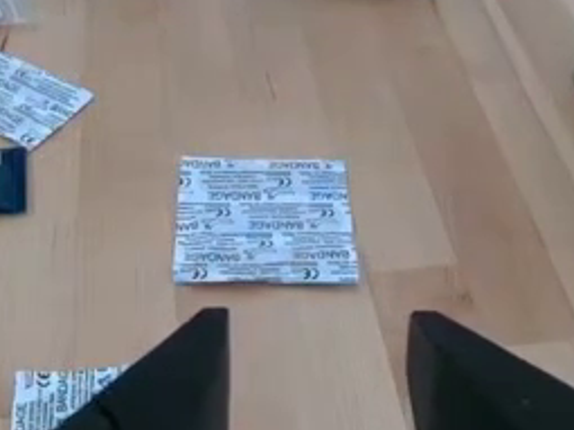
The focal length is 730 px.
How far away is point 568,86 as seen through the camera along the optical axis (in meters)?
0.458

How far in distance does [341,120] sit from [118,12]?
175mm

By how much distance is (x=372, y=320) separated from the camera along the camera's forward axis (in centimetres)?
34.2

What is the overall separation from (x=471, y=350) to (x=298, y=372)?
0.786ft

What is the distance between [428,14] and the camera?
499 mm

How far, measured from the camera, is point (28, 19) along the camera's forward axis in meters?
0.476

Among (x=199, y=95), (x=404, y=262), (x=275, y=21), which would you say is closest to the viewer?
(x=404, y=262)

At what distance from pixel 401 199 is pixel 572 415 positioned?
32.1cm

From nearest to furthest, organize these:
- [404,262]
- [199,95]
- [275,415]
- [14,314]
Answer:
1. [275,415]
2. [14,314]
3. [404,262]
4. [199,95]

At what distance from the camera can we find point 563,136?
429 mm

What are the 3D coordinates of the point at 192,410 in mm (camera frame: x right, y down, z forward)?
(-10, 20, 73)

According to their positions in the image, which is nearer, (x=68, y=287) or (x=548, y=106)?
(x=68, y=287)

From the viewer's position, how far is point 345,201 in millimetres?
388

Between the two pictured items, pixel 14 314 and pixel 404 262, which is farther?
pixel 404 262

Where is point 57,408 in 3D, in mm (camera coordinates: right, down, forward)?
(-97, 82, 305)

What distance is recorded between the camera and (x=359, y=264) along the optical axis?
1.192 feet

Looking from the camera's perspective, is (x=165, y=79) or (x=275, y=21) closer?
(x=165, y=79)

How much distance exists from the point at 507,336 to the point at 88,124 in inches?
9.93

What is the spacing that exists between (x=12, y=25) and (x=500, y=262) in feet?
1.107

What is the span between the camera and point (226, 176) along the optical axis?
39.6 centimetres

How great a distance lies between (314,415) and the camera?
12.23 inches

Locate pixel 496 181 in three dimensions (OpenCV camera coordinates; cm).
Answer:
(11.3, -1.8, 40.4)

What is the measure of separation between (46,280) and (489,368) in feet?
0.974
